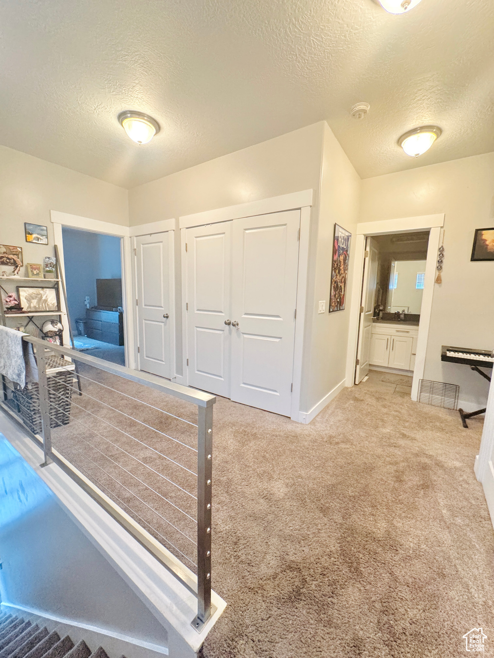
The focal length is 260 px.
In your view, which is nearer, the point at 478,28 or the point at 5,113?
the point at 478,28

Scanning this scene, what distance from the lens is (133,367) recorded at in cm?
397

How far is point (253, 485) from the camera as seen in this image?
1.65 meters

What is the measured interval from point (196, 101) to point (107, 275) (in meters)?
6.17

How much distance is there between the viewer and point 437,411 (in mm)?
2805

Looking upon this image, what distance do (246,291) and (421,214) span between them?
84.0 inches

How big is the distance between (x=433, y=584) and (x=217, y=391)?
2286mm

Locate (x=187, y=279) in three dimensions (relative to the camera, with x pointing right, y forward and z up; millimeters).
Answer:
(-733, 3141, 612)

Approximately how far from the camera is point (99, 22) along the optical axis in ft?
4.52

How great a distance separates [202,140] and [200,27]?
1.06 metres

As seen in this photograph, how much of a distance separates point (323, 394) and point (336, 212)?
1.88 m

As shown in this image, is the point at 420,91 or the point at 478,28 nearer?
the point at 478,28

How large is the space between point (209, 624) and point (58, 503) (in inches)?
47.1

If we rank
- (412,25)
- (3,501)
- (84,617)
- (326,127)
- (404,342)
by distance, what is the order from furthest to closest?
(404,342) → (3,501) → (326,127) → (84,617) → (412,25)

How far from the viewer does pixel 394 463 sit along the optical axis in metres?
1.90

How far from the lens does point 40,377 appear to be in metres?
1.59

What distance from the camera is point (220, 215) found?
107 inches

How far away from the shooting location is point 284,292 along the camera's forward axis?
7.88 ft

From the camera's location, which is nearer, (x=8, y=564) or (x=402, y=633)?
(x=402, y=633)

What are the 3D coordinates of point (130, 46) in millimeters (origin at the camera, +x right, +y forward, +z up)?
(-686, 1512, 1667)

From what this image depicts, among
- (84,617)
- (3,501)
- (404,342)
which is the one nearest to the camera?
(84,617)

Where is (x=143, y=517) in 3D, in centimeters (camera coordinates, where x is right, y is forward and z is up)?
(-57, 140, -103)

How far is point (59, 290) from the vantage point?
3.04m
